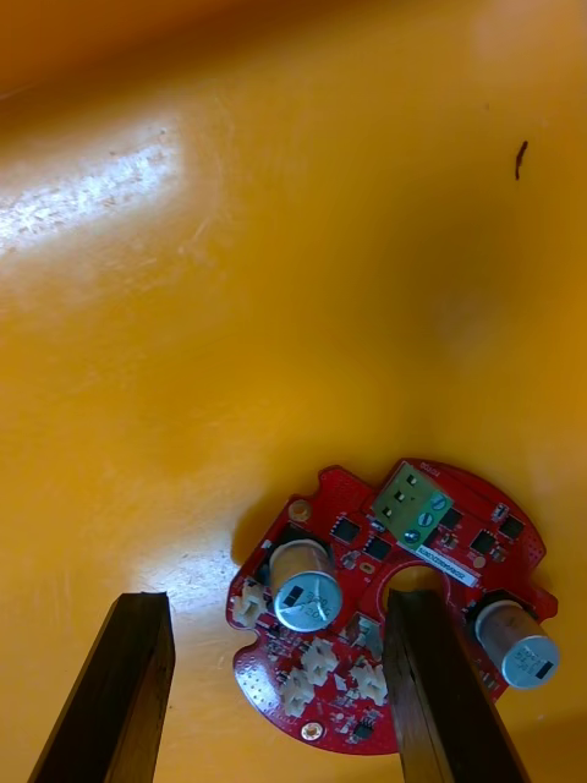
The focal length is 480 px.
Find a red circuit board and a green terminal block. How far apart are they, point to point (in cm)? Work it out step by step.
Red circuit board: pixel (262, 673), depth ≈ 12.8 cm
Green terminal block: pixel (410, 507), depth ≈ 11.2 cm
Gap in the image plane ≈ 6.0 cm
Depth gap = 12.8 − 11.2 = 1.6 cm
Total distance = √(gap in the image plane² + depth gap²) = √(6.0² + 1.6²) = 6.2 cm
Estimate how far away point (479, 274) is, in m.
0.112
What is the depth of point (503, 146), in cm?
10.3
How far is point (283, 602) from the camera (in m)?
0.106
